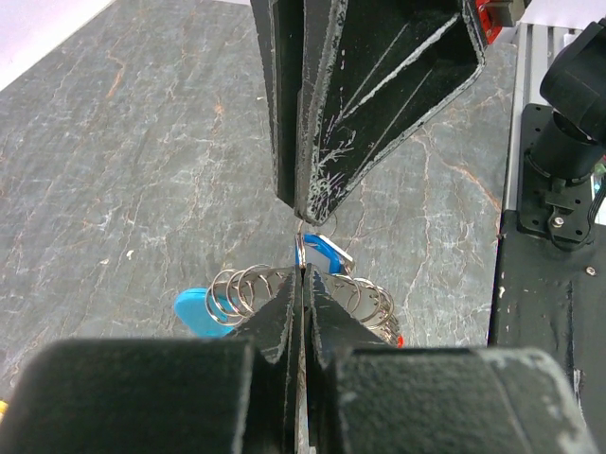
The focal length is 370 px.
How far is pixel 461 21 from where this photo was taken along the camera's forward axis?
0.356 feet

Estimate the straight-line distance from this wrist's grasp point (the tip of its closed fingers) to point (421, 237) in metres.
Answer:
0.254

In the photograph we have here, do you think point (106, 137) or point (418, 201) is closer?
point (418, 201)

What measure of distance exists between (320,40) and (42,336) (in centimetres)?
37.1

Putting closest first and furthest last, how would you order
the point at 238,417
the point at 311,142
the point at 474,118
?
the point at 238,417 → the point at 311,142 → the point at 474,118

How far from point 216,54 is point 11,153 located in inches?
12.17

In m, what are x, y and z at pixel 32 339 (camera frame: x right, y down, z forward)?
(-0.250, 0.101, 0.333)

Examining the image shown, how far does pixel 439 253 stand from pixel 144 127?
0.396 meters

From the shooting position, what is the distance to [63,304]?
350 millimetres

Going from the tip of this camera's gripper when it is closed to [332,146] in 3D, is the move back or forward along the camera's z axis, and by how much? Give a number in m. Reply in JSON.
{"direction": "back", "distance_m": 0.029}

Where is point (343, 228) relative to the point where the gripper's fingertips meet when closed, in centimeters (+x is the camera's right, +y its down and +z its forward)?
(3.8, -1.8, 23.5)

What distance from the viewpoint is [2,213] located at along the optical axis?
414mm

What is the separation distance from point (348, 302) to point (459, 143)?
347mm

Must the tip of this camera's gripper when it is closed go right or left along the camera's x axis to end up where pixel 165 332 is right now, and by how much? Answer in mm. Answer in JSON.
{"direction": "left", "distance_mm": 127}

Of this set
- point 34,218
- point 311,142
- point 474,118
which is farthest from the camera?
point 474,118

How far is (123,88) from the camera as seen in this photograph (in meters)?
0.530

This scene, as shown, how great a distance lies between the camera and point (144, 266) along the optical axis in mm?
369

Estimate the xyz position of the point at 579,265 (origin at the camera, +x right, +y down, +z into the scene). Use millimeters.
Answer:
(257, 35, 347)

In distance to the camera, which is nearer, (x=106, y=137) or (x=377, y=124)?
(x=377, y=124)

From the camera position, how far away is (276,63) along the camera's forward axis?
0.121 meters

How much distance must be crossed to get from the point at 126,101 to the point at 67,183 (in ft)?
0.493

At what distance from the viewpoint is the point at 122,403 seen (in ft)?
0.099

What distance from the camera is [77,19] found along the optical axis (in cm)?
64.6

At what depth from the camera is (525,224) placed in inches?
14.48

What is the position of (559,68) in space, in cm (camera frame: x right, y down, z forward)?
(21.9, -14.0, 32.1)

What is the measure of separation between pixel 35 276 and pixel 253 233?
0.221m
